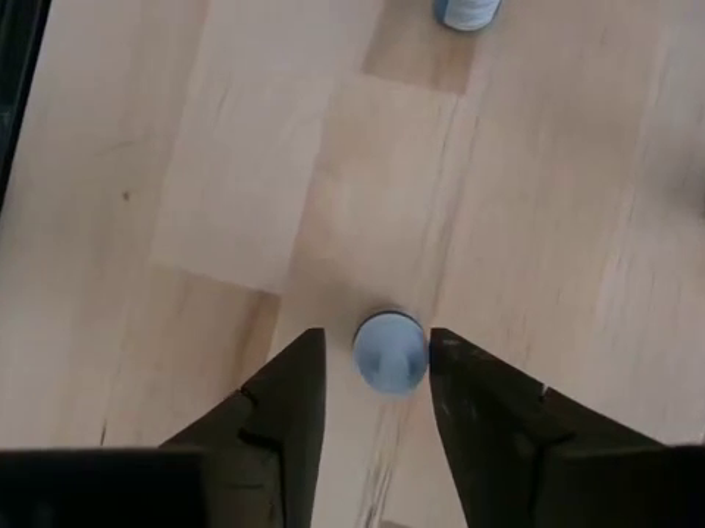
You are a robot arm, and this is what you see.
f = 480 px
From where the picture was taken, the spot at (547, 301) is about 13.8cm away.
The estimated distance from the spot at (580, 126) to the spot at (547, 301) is 5.1cm.
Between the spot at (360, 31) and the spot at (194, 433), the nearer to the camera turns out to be the spot at (194, 433).
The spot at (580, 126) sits 13.9cm from the camera.
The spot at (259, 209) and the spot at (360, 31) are 6.1cm apart.
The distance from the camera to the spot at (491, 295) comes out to 13.9cm.
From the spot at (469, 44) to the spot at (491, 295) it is 7.4cm.
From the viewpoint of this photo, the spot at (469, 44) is 14.1cm away.
